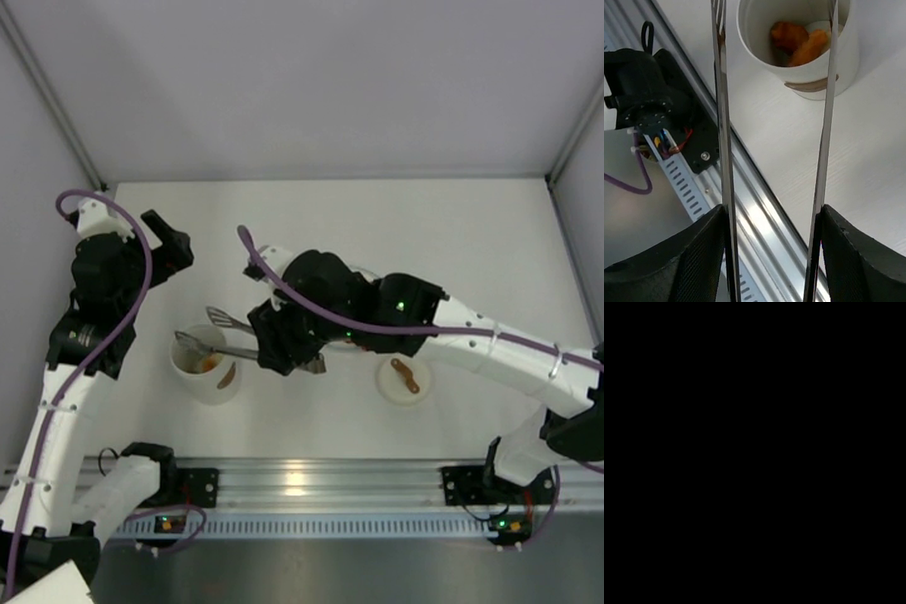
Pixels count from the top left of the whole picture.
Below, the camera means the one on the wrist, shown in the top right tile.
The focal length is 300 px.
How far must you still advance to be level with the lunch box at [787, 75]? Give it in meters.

About 0.166 m along the axis.

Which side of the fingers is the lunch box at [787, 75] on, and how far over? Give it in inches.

About 0.5 in to the right, I think.

